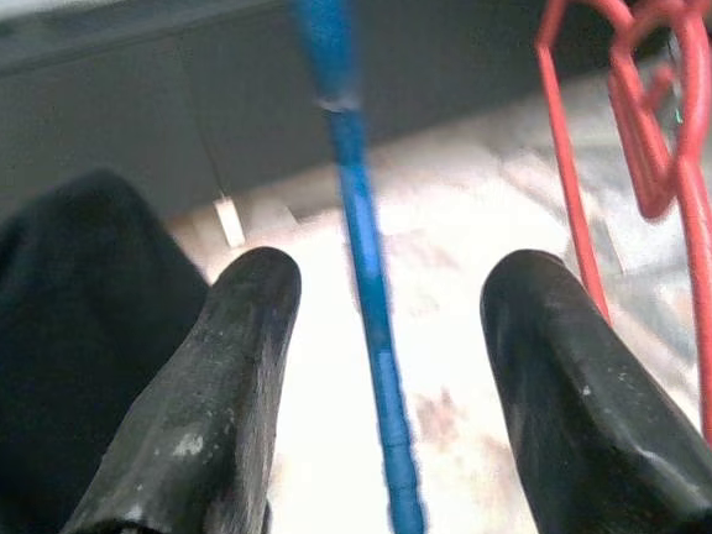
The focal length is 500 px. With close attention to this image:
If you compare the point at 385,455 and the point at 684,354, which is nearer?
the point at 385,455

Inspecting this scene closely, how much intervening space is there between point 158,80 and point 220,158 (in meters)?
0.16

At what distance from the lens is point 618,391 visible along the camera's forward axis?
6.1 cm

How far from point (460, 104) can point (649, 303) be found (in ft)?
1.70

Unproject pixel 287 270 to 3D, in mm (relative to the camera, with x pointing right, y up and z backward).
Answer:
(-14, -1, -101)

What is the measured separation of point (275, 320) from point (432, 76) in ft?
2.96

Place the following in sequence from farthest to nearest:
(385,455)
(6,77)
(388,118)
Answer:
1. (388,118)
2. (6,77)
3. (385,455)

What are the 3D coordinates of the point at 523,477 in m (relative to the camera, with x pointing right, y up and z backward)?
(0.029, -0.037, -0.086)

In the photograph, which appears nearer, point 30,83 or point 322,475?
point 30,83

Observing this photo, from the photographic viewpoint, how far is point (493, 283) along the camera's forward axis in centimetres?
10.3

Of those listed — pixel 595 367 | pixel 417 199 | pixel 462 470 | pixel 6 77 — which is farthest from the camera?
pixel 417 199

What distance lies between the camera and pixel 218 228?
3.632 feet

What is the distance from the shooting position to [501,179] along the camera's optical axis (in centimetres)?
116.8

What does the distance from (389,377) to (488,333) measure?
0.086 feet

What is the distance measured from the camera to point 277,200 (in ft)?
3.80

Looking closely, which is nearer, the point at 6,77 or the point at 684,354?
the point at 6,77

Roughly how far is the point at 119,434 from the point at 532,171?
1233mm

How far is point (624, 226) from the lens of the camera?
3.400 ft

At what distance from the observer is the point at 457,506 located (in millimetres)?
720

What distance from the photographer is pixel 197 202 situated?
86.5cm

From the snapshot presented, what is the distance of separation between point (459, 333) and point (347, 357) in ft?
0.68

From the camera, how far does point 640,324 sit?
88.7 cm

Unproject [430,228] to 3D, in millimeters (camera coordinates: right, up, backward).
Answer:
(164, 85, -1082)
